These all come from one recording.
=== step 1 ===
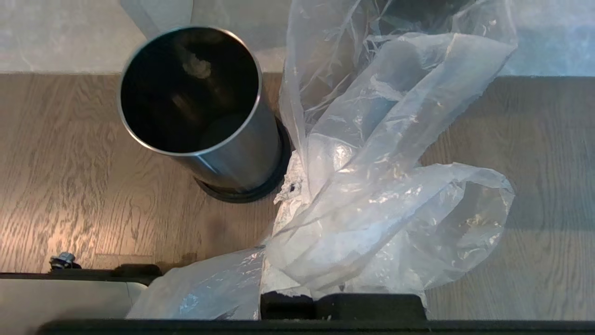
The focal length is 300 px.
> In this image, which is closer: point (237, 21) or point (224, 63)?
Point (224, 63)
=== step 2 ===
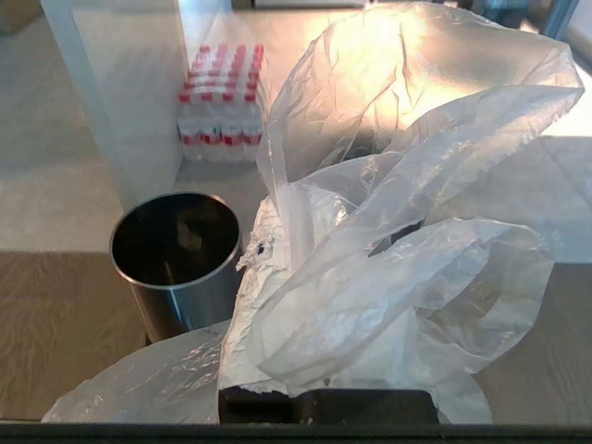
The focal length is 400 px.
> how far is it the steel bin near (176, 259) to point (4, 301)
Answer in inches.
17.6 inches
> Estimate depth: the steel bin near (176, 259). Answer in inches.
28.3 inches
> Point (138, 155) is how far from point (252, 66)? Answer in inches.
21.2 inches
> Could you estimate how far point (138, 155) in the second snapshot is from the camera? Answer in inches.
33.4 inches
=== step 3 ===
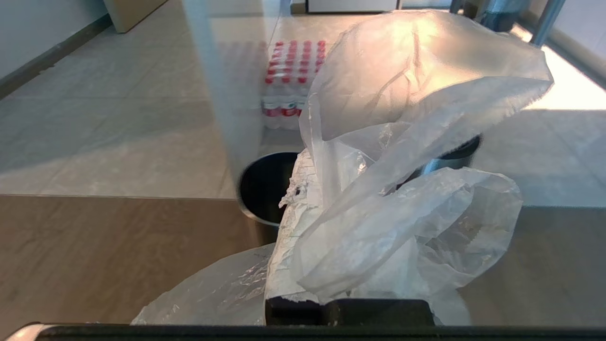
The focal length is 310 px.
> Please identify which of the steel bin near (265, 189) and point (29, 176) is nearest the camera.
The steel bin near (265, 189)
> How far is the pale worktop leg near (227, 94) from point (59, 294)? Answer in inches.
25.4 inches
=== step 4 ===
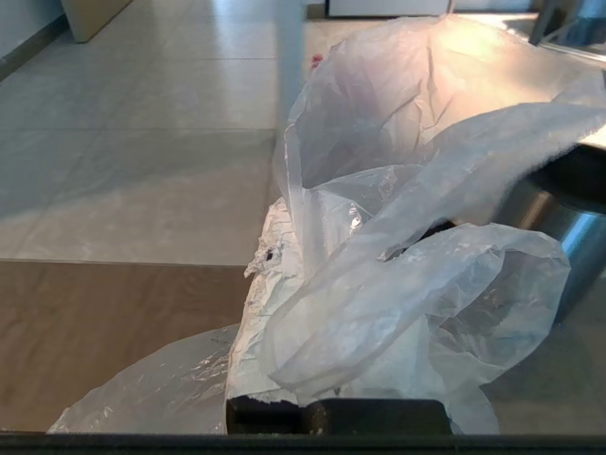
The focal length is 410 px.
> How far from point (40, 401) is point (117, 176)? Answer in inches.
26.6 inches
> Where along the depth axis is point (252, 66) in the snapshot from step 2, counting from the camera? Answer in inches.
48.0 inches
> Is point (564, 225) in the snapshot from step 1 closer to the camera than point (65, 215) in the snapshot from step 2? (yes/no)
Yes
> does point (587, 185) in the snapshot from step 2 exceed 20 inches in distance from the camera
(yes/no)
Yes
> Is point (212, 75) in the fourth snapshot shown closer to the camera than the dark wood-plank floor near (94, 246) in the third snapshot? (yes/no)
No
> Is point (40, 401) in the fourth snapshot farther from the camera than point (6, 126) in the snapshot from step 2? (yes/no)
No
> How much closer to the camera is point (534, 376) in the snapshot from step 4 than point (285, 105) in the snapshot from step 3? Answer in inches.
14.4 inches
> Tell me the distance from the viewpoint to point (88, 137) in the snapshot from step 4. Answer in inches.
52.9 inches
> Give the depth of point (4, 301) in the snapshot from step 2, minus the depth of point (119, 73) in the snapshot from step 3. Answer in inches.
-30.8 inches
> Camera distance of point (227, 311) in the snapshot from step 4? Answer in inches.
33.6 inches
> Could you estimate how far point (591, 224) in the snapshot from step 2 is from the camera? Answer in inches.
41.7 inches
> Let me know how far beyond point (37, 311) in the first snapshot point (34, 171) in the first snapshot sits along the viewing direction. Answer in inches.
12.0 inches
